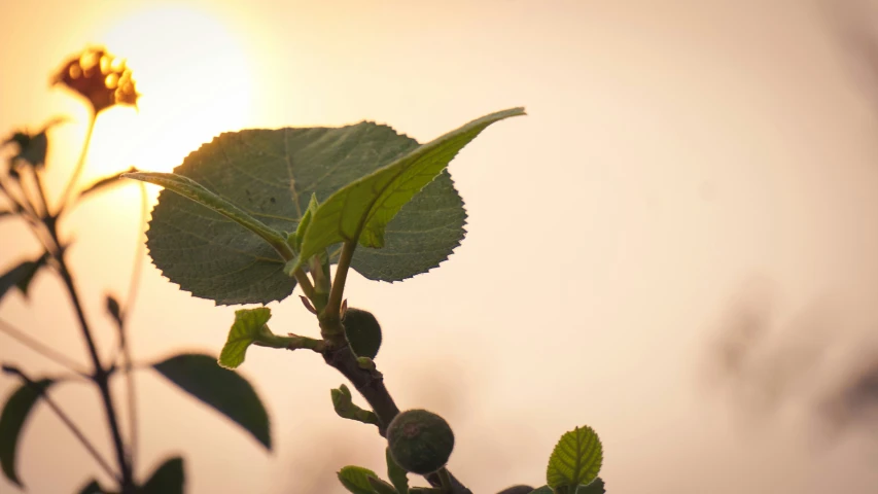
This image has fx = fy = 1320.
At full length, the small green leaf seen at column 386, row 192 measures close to 6.4 centimetres.
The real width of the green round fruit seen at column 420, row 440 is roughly 1.6 centimetres.
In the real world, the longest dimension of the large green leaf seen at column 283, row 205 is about 8.9 centimetres.
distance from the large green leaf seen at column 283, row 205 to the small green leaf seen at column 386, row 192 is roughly 7.5 centimetres
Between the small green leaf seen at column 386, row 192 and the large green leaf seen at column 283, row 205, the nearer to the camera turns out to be the small green leaf.
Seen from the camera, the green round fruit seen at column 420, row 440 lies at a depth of 30.6 centimetres.
